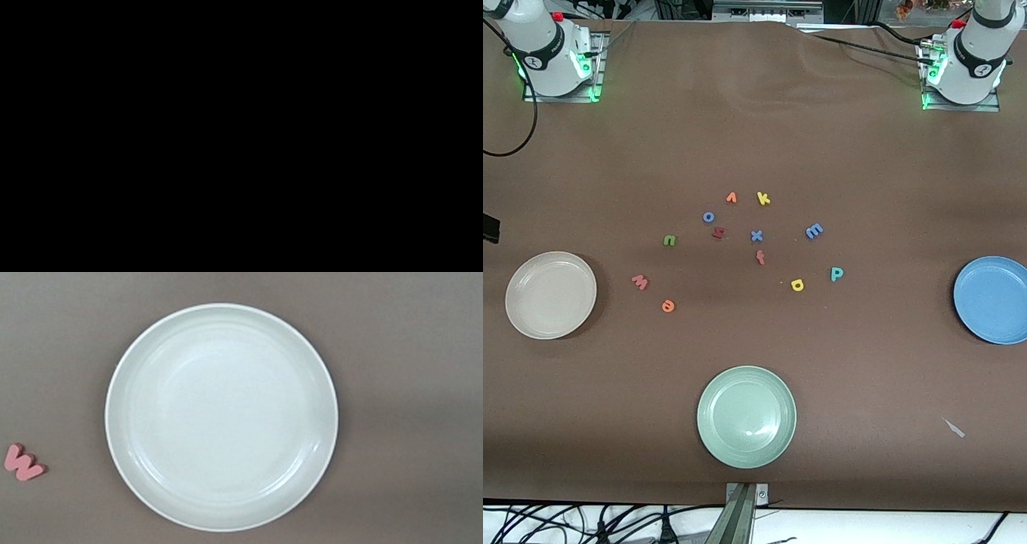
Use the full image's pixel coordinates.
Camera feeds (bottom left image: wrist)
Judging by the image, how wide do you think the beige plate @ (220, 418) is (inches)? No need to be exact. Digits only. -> 8
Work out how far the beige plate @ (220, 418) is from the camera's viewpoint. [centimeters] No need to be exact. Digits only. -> 47
